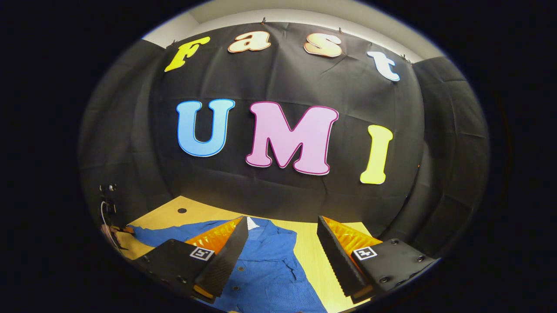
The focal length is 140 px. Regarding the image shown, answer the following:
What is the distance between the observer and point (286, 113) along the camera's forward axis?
0.560 metres

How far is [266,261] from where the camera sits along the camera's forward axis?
14.36 inches

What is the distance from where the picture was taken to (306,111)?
547 millimetres

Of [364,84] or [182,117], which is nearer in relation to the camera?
[364,84]

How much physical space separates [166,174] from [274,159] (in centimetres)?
73.8

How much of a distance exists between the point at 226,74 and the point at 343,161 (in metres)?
0.748

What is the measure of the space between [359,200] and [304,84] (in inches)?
27.67

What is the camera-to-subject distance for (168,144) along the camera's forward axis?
0.613 m

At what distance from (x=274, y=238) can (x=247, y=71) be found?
2.933 feet

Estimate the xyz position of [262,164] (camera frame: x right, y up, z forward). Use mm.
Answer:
(-76, -21, 617)

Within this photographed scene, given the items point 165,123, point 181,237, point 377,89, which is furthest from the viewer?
point 165,123

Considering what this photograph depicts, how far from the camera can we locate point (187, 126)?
585 mm

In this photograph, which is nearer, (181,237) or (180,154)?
(181,237)

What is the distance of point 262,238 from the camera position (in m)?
0.510

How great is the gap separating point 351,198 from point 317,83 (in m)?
0.652

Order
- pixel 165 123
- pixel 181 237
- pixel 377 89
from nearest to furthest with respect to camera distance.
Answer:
pixel 181 237 → pixel 377 89 → pixel 165 123

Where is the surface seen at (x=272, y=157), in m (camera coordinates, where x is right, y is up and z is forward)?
(-0.030, 0.014, 0.606)

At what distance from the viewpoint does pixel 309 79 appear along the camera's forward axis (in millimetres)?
522

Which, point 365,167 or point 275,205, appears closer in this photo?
point 365,167

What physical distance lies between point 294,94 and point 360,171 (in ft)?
1.650

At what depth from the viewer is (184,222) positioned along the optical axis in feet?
1.657

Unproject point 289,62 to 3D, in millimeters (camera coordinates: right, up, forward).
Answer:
(47, 533, 509)

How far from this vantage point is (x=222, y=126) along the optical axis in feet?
1.949
